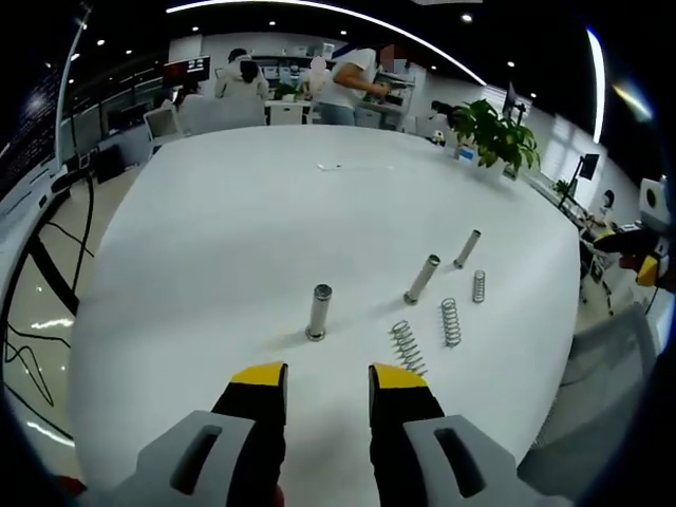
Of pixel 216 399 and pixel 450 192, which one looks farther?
pixel 450 192

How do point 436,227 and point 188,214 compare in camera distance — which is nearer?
point 188,214

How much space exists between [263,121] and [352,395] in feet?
4.234

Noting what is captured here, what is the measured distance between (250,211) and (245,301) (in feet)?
0.523

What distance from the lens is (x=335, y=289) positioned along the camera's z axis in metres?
0.221

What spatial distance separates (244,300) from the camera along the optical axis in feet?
0.642

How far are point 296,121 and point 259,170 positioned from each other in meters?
2.602

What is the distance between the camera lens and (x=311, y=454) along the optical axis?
11.0cm

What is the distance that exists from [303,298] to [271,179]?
283 mm

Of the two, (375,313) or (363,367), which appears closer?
(363,367)

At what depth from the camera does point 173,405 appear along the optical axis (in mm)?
112

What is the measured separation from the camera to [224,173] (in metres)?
0.398

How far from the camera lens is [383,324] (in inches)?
7.76

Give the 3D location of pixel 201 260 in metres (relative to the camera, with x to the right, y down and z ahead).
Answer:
(-0.150, -0.004, 0.223)

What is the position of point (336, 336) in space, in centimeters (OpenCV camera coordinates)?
(0.3, 6.2, 18.3)

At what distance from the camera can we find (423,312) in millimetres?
212

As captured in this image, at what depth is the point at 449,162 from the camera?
0.792 metres
